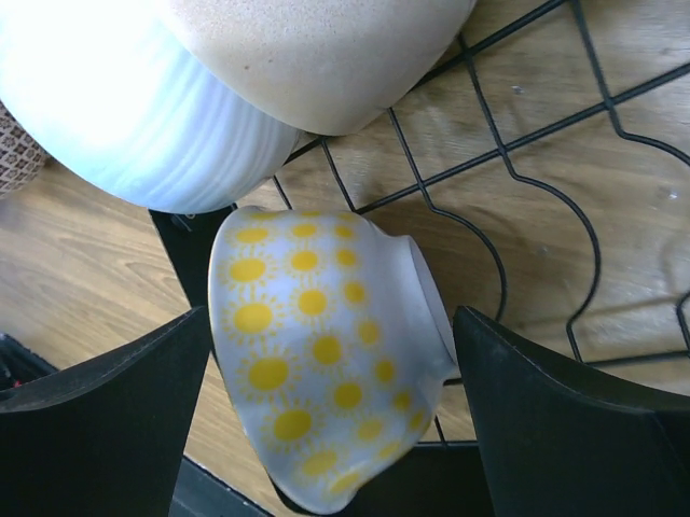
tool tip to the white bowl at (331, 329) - 29 millimetres
